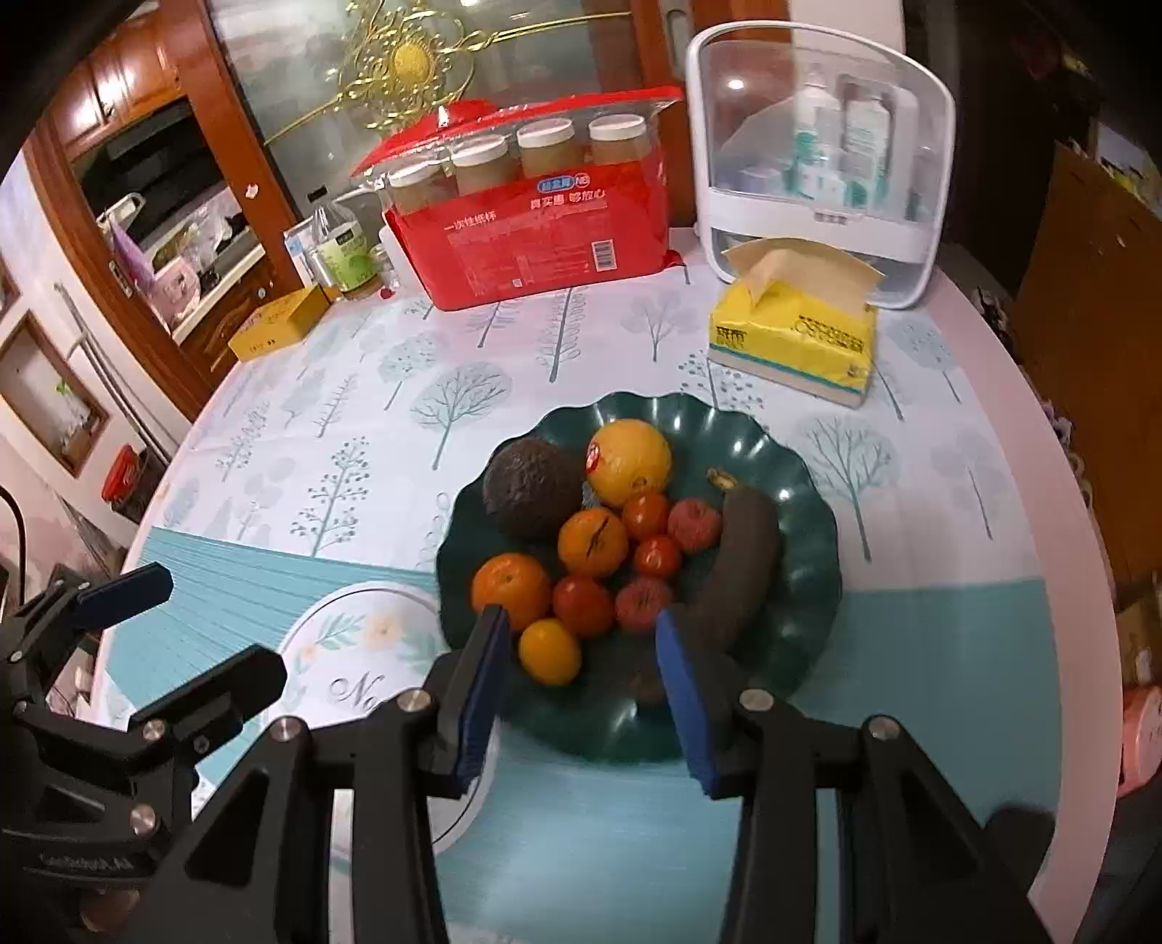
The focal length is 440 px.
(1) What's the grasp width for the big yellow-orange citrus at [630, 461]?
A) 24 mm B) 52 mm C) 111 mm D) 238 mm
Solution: B)
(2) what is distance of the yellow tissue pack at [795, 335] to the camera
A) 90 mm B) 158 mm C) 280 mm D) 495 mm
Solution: C)
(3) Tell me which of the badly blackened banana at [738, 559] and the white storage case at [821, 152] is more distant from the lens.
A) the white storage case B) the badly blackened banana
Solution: A)
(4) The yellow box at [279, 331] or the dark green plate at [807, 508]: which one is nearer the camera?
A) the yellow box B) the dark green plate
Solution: B)
